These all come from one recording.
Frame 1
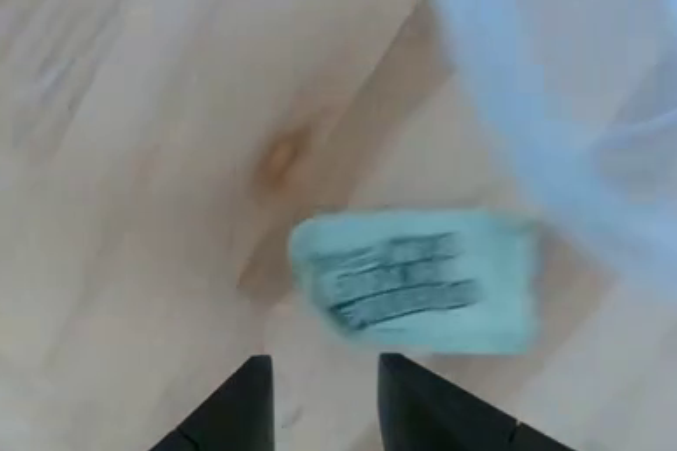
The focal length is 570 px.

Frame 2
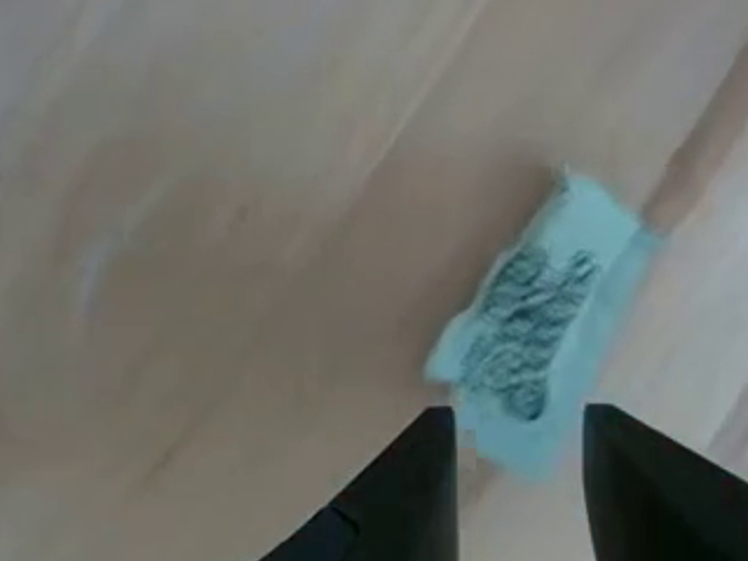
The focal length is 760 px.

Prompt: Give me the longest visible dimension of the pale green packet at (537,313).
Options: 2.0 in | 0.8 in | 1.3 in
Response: 2.0 in

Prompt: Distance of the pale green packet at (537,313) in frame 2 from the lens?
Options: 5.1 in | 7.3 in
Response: 5.1 in

